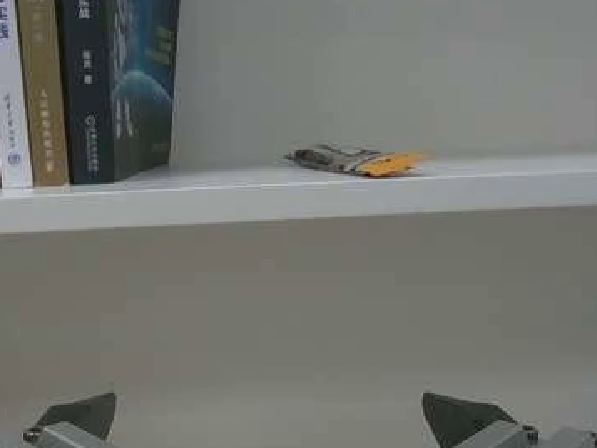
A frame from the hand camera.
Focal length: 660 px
1. I'd like the distance from the camera to the point at [163, 259].
55.8 cm
2. Is it the point at [367, 326] or the point at [527, 189] that's closer to the camera?
the point at [527, 189]
3. Depth order question: does the point at [10, 40] come after the point at [577, 126] going away from the camera? (yes/no)
no
4. Taking 30 cm as the threshold, is the point at [270, 333] beyond it from the camera? (yes/no)
yes
5. How far from the camera would you say the point at [219, 266] is?
56.6 cm
6. what is distance between the point at [367, 326] and the point at [577, 126]
25.1 cm
7. Quick check: how far is the point at [219, 266] from the point at [527, 189]?
29.2 cm
